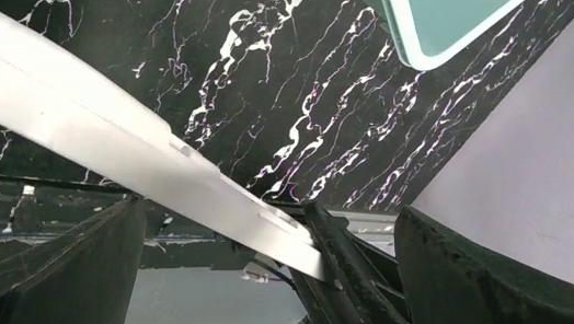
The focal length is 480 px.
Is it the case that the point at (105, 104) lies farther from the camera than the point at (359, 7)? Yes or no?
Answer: No.
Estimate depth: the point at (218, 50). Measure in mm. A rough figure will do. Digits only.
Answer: 424
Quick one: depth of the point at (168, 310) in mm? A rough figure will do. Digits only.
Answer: 687
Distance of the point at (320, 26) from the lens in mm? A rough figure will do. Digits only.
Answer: 467
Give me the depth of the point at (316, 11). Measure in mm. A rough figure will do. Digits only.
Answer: 451
